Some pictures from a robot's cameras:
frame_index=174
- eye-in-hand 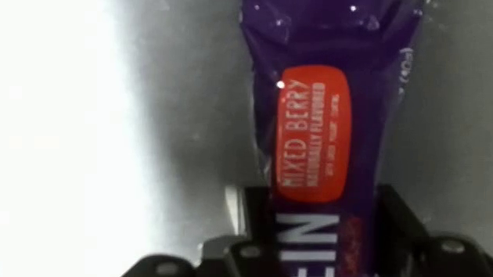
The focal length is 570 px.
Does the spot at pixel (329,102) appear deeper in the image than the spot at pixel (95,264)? no
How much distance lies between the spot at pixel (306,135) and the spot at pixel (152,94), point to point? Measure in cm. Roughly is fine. 5 centimetres
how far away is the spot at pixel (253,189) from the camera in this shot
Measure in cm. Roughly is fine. 16 centimetres
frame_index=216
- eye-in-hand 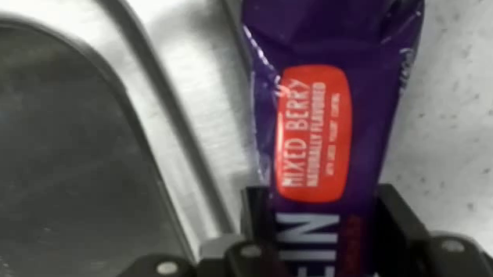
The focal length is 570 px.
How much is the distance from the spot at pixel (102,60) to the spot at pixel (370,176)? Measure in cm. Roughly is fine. 11 centimetres
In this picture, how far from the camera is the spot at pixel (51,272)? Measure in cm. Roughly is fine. 39 centimetres
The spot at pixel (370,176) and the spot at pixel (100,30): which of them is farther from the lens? the spot at pixel (100,30)
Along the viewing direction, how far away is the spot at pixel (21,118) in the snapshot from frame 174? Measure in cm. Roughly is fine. 16 centimetres
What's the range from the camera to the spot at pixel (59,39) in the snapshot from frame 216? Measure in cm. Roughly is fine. 20 centimetres
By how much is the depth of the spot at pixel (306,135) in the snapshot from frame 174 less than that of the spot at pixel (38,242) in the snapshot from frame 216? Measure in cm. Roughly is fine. 23 centimetres
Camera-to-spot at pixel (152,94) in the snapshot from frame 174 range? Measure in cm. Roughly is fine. 16 centimetres
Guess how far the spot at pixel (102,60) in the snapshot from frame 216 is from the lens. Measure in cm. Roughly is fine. 20 centimetres
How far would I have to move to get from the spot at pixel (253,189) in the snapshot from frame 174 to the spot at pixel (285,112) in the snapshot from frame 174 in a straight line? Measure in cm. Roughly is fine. 3 centimetres
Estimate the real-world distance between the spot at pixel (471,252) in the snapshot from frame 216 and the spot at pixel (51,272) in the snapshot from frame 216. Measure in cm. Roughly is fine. 33 centimetres
